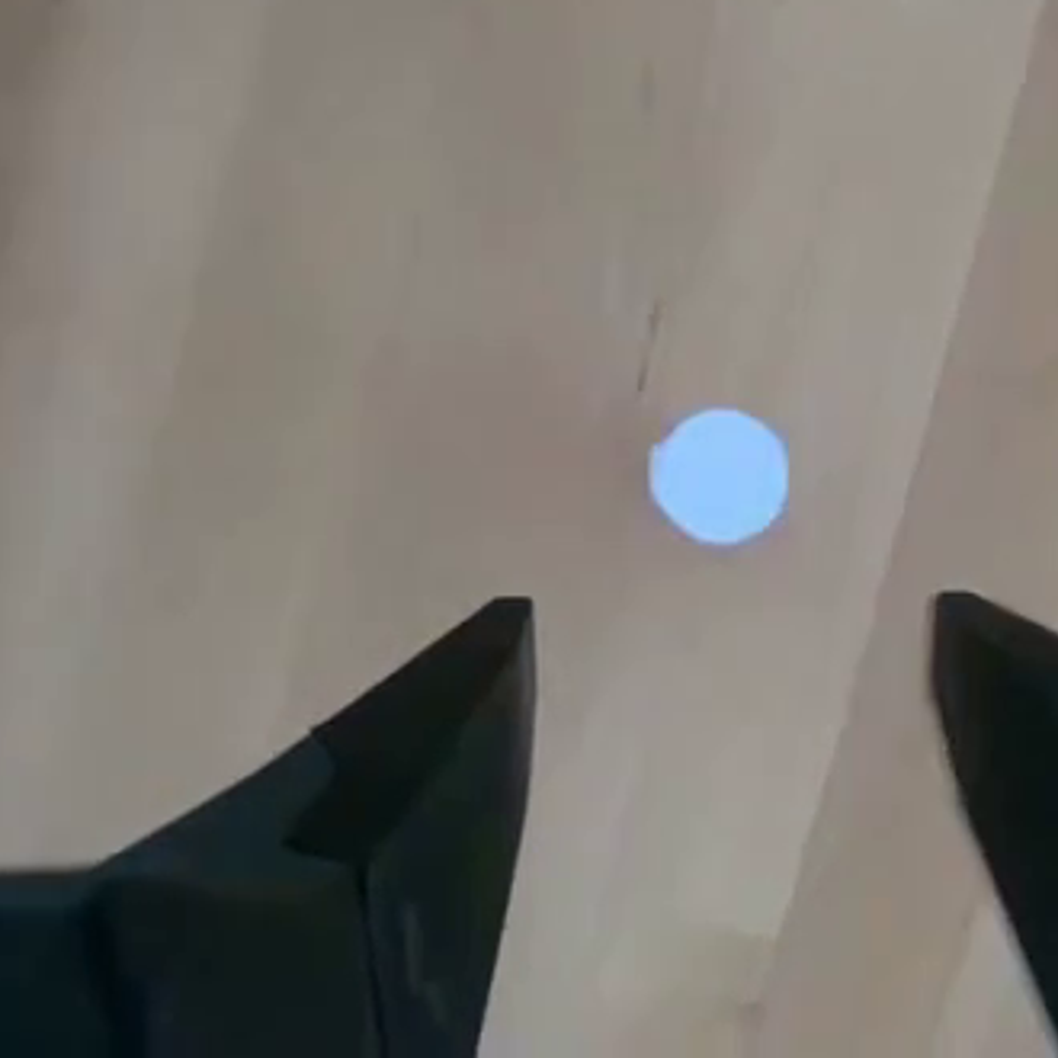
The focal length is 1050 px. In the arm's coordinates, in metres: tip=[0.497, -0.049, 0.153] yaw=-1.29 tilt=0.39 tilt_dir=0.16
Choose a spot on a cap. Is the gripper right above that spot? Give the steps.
Cap: pixel (719, 479)
Going straight down, the gripper lands at: (642, 569)
Gap right in the image ≈ 0.011 m
Gap up in the image ≈ 0.022 m
Image right, in the arm's axes = (cos(yaw), sin(yaw)) = (cos(-1.29), sin(-1.29)) = (0.277, -0.961)
Image up, in the arm's axes = (-sin(yaw), cos(yaw)) = (0.961, 0.277)
Move = gap right * image right + gap up * image up = 0.011 * (0.277, -0.961) + 0.022 * (0.961, 0.277) = (0.024, -0.004) m
New position = tip + move = (0.497, -0.049) + (0.024, -0.004) = (0.521, -0.053) m
Distance to move = sqrt(0.024^2 + (-0.004)^2) = 0.024 m
Lined up (within 0.02 m)? 0.024 >= 0.02, so no
